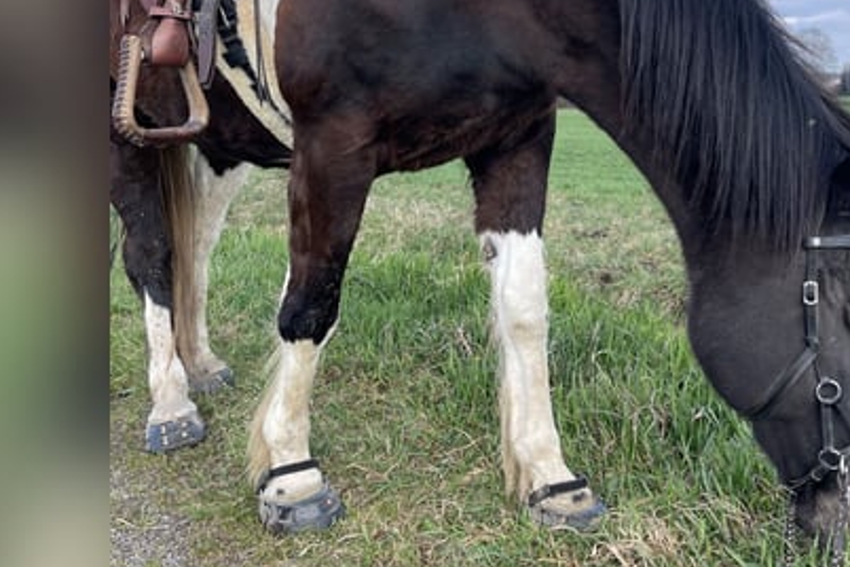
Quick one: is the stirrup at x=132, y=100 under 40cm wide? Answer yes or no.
Yes.
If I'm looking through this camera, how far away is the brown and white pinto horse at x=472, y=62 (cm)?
147.6
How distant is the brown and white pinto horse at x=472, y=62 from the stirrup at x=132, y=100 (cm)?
57.8
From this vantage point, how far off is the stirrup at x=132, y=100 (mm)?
1600
